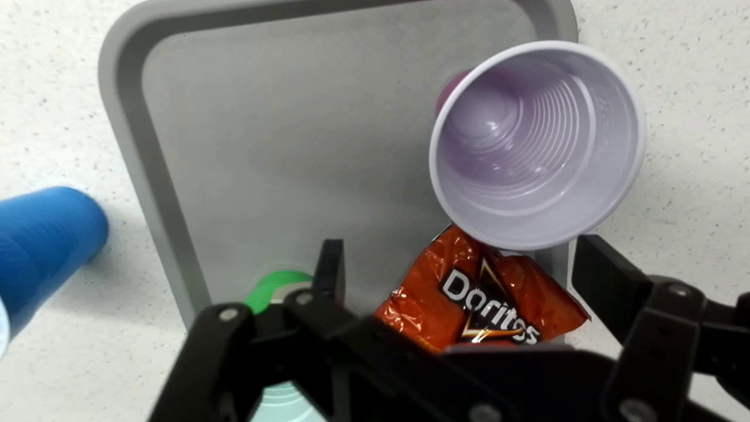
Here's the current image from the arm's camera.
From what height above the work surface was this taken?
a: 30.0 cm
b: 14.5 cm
a: 30.0 cm
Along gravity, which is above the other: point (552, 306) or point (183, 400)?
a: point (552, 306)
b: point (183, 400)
b: point (183, 400)
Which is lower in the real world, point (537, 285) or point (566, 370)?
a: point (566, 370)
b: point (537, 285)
b: point (537, 285)
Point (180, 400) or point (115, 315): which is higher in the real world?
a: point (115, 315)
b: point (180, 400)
b: point (180, 400)
